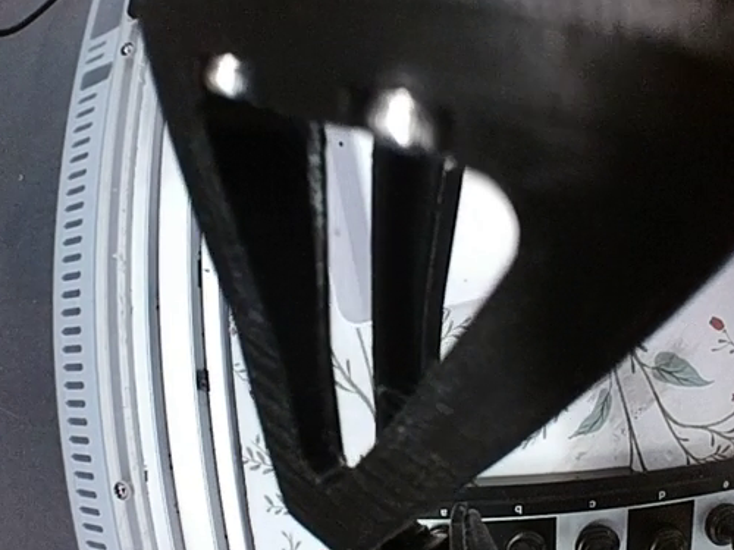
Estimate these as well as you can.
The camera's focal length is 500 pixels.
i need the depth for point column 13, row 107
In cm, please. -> approximately 31.8 centimeters
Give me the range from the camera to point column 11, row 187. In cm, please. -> approximately 30.3 centimeters
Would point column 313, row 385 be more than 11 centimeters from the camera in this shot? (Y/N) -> N
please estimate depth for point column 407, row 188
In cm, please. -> approximately 8.3 centimeters
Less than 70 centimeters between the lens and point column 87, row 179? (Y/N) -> Y
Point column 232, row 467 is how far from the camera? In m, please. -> approximately 0.236 meters
